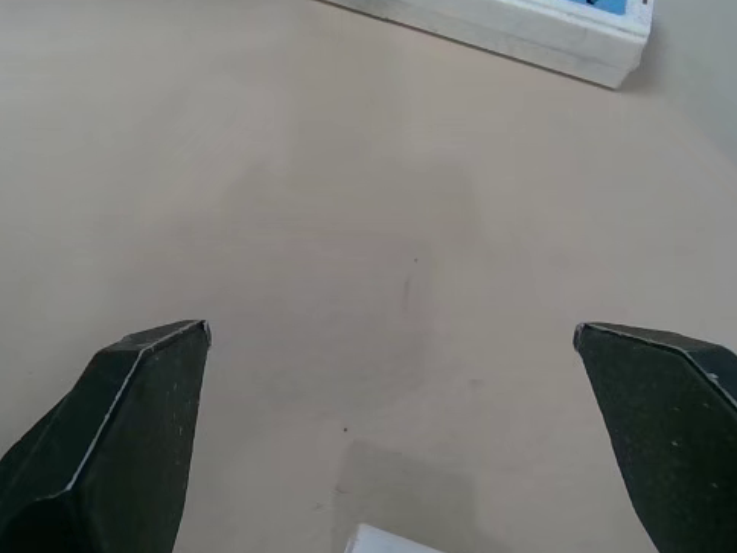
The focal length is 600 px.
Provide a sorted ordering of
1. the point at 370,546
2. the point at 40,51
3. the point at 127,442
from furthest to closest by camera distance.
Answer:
the point at 40,51, the point at 370,546, the point at 127,442

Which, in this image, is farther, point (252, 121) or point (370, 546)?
point (252, 121)

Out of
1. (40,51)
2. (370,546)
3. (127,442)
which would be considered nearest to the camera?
(127,442)

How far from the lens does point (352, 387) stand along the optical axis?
225 mm

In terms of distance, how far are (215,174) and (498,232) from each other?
12.8cm

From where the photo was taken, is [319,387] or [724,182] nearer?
[319,387]

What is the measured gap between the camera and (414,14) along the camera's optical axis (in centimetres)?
31.6

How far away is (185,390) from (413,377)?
0.148m

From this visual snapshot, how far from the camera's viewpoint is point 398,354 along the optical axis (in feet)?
0.770

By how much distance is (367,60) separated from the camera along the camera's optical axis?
308 millimetres

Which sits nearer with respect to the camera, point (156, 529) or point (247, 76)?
point (156, 529)

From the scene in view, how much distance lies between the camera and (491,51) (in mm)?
326

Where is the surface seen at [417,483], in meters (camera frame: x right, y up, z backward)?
(0.017, -0.073, -0.213)

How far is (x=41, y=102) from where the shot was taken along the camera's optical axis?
26.3cm

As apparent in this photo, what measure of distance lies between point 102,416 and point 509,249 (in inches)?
8.82

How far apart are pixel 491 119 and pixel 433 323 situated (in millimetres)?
119

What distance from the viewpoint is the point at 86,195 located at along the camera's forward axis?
0.804 ft

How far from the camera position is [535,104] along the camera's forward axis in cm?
31.2

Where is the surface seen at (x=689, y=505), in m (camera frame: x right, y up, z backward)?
(0.040, -0.028, -0.075)

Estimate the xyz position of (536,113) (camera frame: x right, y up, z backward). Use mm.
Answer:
(86, 83, -310)

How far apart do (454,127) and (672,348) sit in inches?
9.20

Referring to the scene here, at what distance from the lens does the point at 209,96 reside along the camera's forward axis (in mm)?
280

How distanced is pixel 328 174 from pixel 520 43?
13.2 cm
